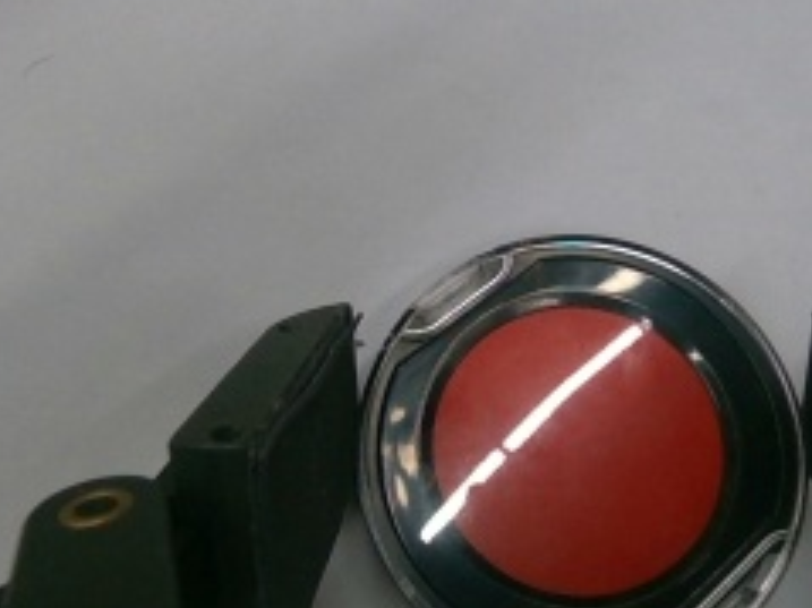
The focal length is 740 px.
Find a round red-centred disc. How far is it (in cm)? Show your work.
Location: (575, 419)
Opposite edges: (577, 307), (577, 596)
Span in the image = 596 - 307 = 289 px
Real span ≈ 3.4 cm
Depth = focal length × real span / span in the image = 740 × 3.4 / 289 = 8.7 cm
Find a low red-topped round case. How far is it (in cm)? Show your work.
Location: (586, 477)
Opposite edges: (361, 461), (803, 461)
Span in the image = 803 - 361 = 442 px
Real span ≈ 5.2 cm
Depth = focal length × real span / span in the image = 740 × 5.2 / 442 = 8.7 cm
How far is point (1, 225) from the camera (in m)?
0.120
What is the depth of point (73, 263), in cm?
11.8
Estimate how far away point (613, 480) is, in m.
0.086
